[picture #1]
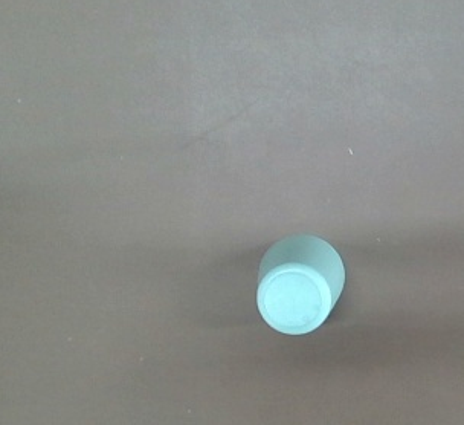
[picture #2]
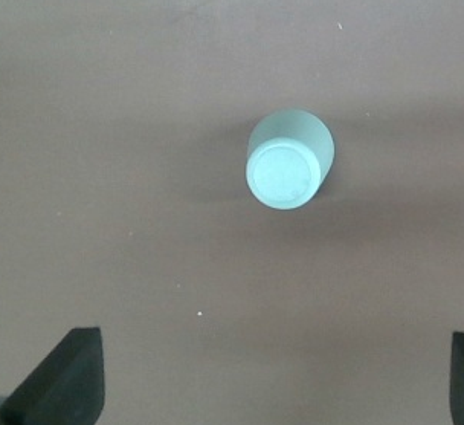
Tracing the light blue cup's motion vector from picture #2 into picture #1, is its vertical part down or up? down
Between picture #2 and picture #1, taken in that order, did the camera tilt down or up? up
